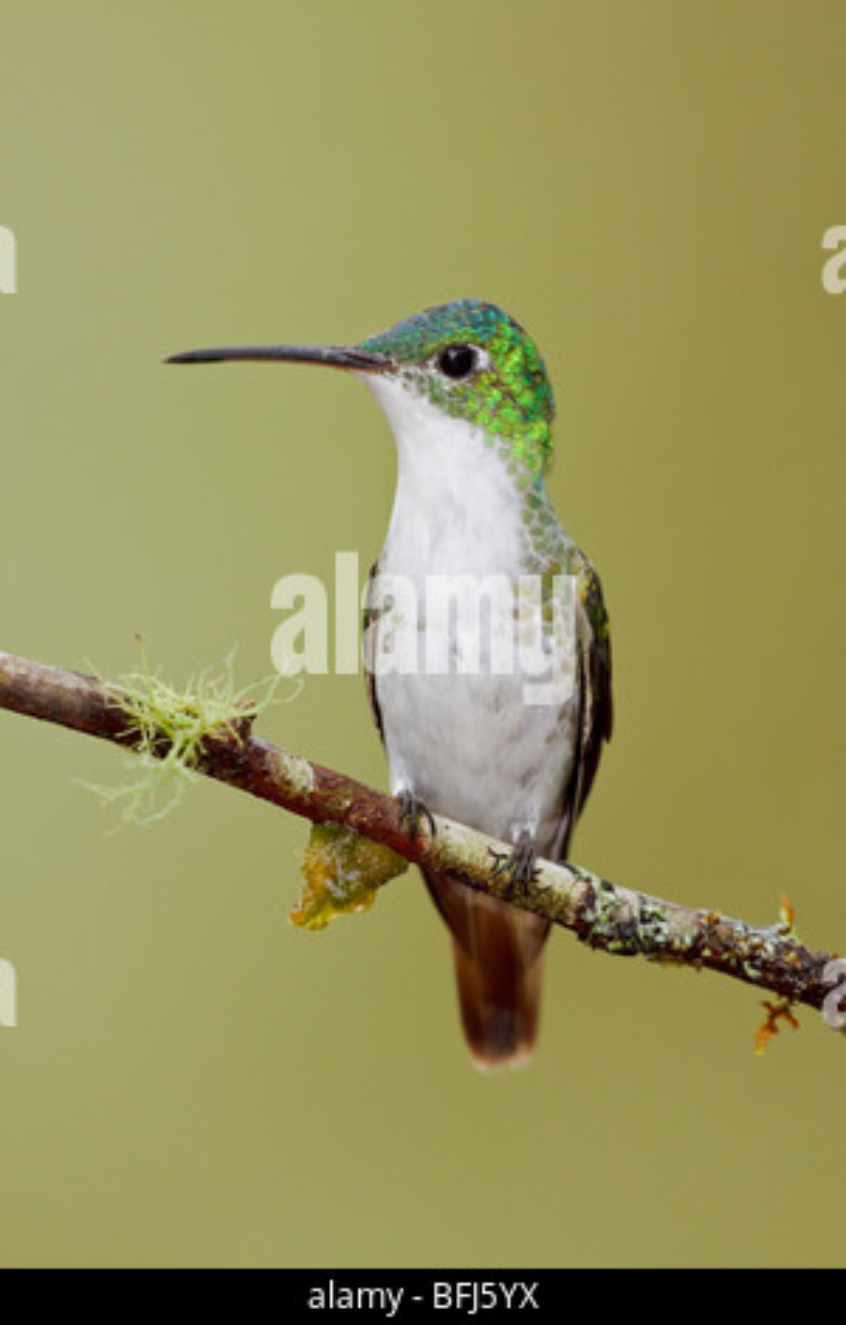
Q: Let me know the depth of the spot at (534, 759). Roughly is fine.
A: 22 cm.
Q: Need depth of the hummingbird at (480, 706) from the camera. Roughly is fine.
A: 21 cm.
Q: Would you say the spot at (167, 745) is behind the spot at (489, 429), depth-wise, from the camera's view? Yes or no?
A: No.
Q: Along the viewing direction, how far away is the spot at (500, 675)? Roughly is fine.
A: 21 cm.
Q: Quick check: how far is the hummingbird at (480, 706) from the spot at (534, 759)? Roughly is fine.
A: 1 cm.
